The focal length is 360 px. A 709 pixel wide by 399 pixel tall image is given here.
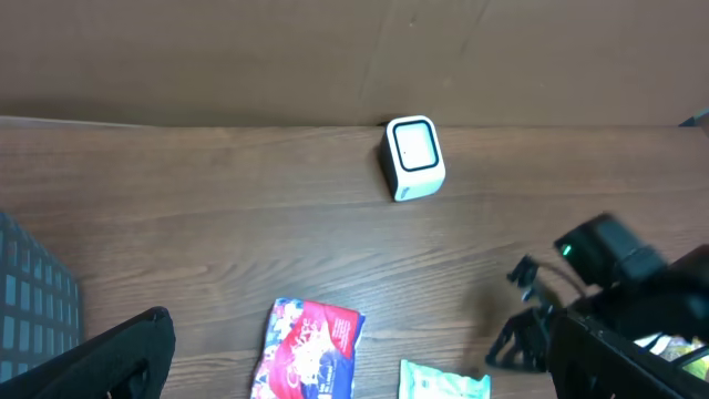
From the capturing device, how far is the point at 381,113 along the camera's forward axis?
2.255 feet

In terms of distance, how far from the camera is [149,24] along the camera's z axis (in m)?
0.472

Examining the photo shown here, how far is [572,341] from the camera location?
80 millimetres

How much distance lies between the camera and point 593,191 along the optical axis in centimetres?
73.5

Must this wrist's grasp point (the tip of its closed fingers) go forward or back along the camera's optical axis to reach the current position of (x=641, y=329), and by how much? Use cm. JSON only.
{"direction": "forward", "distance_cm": 25.1}

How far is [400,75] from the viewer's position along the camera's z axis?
604 millimetres

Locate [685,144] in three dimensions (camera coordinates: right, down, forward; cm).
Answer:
(78.8, -13.5, 85.5)

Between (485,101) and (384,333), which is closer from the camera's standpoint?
(384,333)

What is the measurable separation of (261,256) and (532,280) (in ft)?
1.262

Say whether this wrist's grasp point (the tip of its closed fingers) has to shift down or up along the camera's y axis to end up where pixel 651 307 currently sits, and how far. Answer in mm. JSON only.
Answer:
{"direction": "down", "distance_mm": 65}

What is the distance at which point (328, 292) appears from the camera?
0.547m

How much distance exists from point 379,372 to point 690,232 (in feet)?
2.350

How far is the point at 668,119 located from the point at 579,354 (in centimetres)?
104.6

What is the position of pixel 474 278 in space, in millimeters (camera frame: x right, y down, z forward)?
(197, 131, 601)

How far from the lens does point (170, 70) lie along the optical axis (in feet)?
1.770

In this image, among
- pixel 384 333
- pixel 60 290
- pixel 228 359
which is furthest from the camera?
pixel 384 333

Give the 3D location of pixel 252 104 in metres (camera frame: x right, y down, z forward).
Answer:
(-0.183, -0.167, 0.624)

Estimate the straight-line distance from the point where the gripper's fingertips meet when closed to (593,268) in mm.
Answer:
384

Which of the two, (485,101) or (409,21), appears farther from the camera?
(485,101)

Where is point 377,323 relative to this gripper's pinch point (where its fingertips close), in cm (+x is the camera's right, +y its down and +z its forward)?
(3.1, 15.0, 44.4)

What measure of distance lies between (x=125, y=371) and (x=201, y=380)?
0.473m

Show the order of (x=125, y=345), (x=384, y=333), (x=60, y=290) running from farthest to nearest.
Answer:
(x=384, y=333)
(x=60, y=290)
(x=125, y=345)

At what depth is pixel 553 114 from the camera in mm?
760

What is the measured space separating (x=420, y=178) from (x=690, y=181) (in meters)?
0.677

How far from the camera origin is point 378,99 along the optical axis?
0.651 metres

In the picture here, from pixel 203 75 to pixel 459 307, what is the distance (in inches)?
21.38
